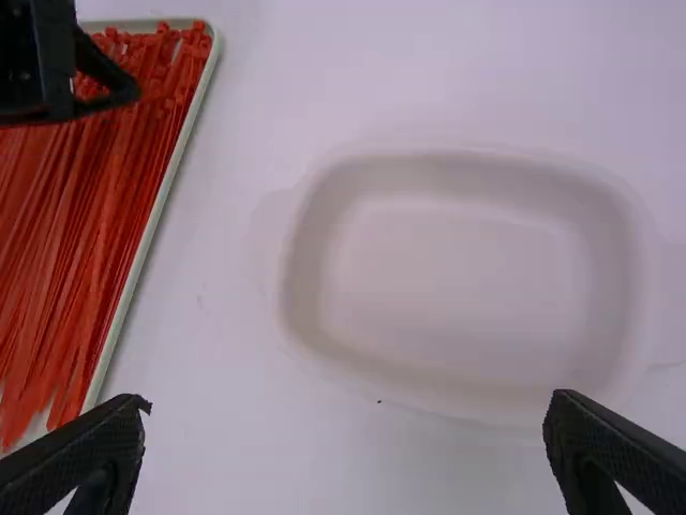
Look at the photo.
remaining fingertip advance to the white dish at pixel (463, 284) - 15 cm
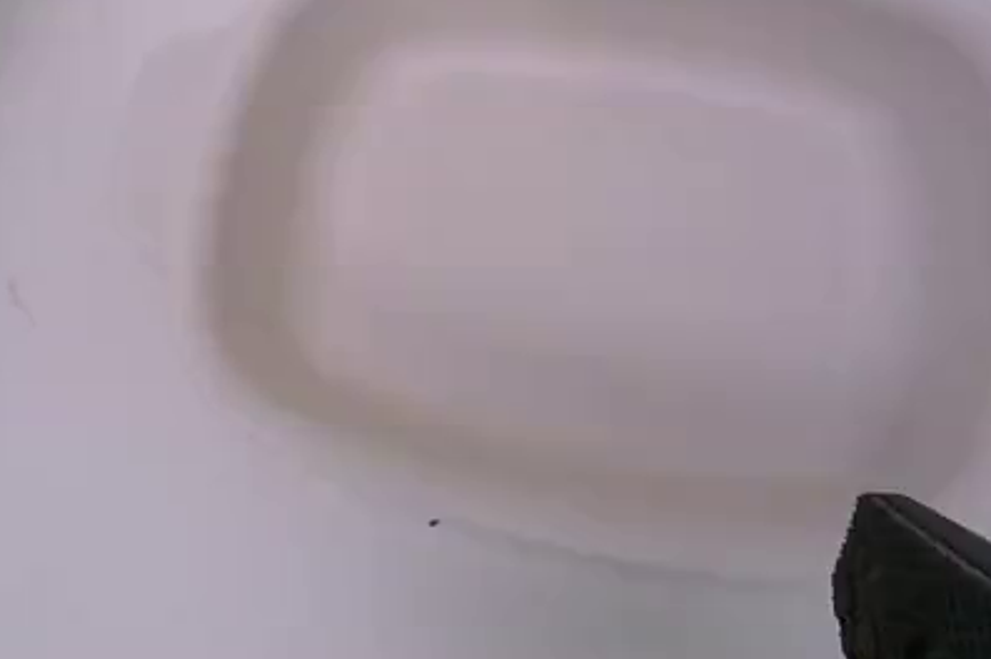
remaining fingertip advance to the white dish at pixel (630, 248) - 16 cm
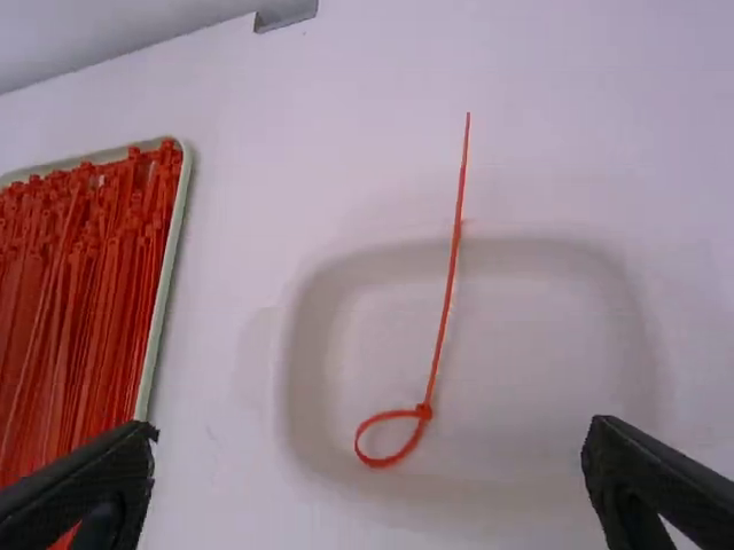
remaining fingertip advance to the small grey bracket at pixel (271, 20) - 40 cm
